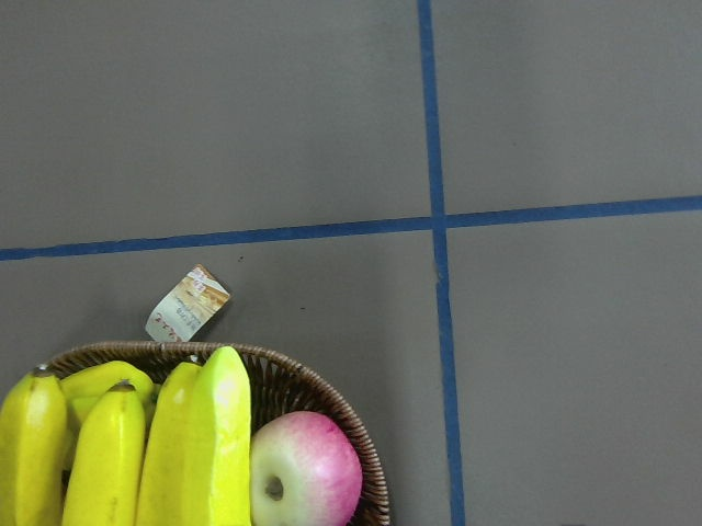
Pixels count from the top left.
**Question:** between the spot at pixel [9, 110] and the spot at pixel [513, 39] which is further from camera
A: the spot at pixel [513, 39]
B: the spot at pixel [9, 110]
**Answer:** B

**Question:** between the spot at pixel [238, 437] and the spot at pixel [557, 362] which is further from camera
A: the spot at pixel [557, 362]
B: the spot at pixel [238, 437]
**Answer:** A

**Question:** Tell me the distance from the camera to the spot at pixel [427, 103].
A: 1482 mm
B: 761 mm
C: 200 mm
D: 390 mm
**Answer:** D

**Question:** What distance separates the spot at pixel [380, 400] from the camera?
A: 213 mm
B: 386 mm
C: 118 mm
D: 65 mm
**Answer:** B

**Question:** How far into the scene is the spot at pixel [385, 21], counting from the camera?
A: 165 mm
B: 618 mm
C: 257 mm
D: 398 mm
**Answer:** D

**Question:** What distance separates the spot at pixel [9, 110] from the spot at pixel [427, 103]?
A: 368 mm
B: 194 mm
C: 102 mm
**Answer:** A

